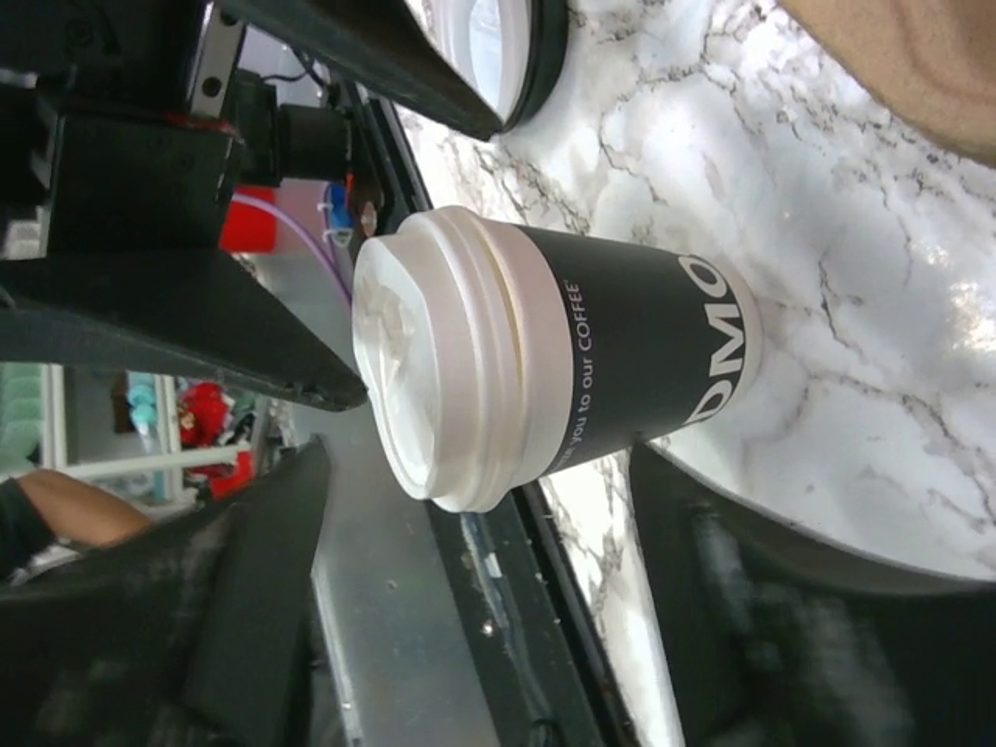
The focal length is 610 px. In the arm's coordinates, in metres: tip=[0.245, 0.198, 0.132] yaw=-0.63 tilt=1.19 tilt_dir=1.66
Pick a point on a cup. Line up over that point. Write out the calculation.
Cup: at (523, 354)
Where the gripper would land: (503, 453)
Error right in the image ≈ 0.007 m
Error up in the image ≈ 0.025 m
Image right, in the arm's axes = (cos(yaw), sin(yaw)) = (cos(-0.63), sin(-0.63)) = (0.808, -0.589)
Image up, in the arm's axes = (-sin(yaw), cos(yaw)) = (0.589, 0.808)
Move = error right · image right + error up · image up = 0.007 · (0.808, -0.589) + 0.025 · (0.589, 0.808) = (0.020, 0.016) m
Target = tip + move = (0.245, 0.198) + (0.020, 0.016) = (0.265, 0.214) m
Length of the move = √(0.020² + 0.016²) = 0.026 m
Lined up before the move (within 0.02 m)? 0.026 ≥ 0.02, so no
